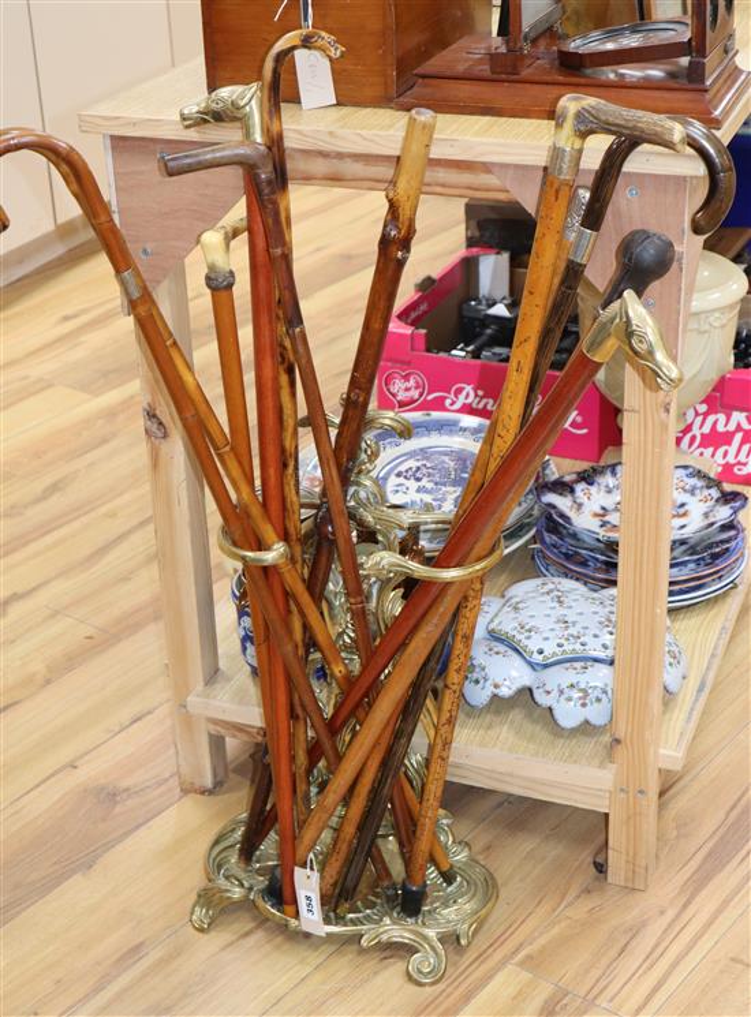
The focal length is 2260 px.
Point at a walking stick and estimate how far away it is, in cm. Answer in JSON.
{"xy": [287, 363], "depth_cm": 225.7}
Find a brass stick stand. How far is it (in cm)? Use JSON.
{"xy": [370, 903], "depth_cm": 252.0}
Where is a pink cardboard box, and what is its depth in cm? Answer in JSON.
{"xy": [470, 376], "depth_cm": 328.7}
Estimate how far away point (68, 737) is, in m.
2.929
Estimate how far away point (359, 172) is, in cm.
234.5
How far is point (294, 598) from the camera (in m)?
2.320
